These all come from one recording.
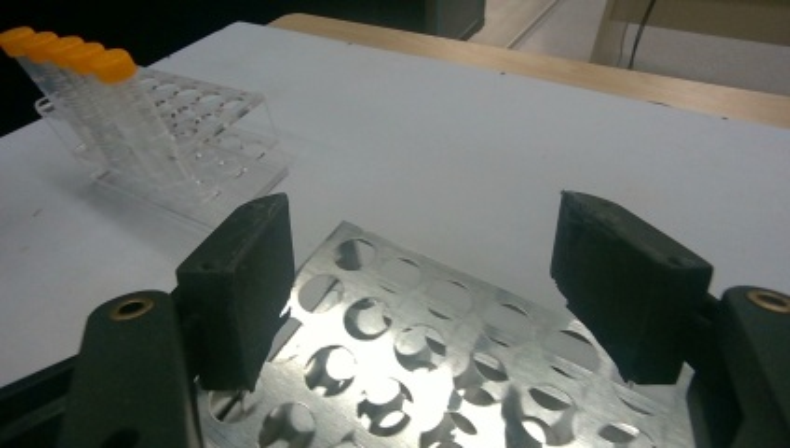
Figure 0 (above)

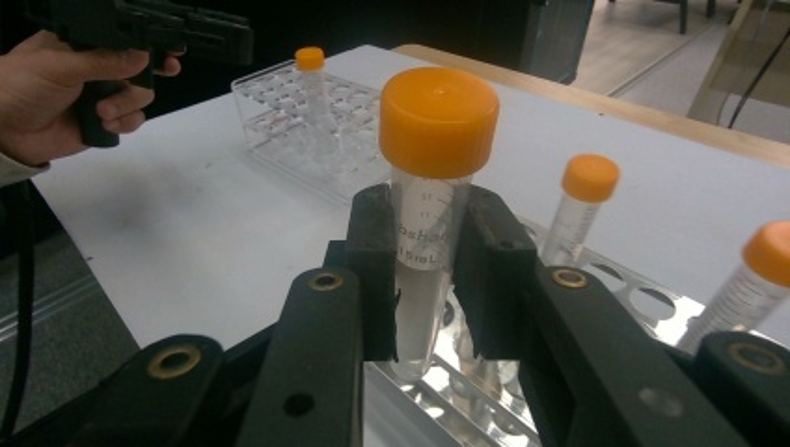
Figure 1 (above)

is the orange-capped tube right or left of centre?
right
